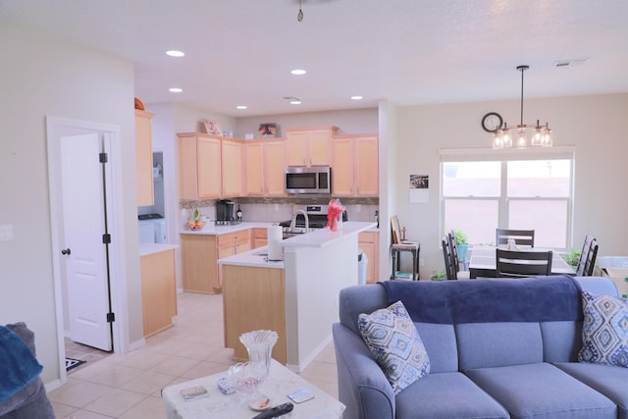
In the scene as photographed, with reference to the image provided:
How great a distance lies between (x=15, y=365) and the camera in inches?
66.2

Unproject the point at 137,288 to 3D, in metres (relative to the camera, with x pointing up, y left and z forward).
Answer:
(-0.76, 1.70, 4.03)

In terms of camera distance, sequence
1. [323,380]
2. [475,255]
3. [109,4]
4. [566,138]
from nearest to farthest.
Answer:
1. [109,4]
2. [323,380]
3. [475,255]
4. [566,138]

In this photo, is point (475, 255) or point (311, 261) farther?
point (475, 255)

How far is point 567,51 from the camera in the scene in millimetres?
3709

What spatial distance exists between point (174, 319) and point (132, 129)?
2121 mm

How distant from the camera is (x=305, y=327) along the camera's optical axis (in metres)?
3.59

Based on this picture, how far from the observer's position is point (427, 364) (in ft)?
7.98

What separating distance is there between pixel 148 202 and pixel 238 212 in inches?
119

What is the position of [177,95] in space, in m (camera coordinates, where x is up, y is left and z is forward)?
(1.47, 1.77, 5.41)

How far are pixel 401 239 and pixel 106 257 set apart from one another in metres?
4.21

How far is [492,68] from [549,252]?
1.91 metres

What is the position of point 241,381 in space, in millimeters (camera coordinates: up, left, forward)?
(-747, 314, 1820)

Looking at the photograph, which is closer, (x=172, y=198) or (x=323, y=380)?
(x=323, y=380)

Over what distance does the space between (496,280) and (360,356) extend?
1156 mm

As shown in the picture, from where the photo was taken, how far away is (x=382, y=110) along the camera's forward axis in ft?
19.2

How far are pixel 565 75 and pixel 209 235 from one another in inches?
187

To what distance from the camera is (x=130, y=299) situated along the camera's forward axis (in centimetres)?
394

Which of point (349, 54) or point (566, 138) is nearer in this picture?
point (349, 54)

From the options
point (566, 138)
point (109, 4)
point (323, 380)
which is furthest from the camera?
point (566, 138)

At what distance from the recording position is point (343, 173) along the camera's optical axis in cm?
638

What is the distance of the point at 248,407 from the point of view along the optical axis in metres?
1.75

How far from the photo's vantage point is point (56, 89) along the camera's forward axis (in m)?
3.22
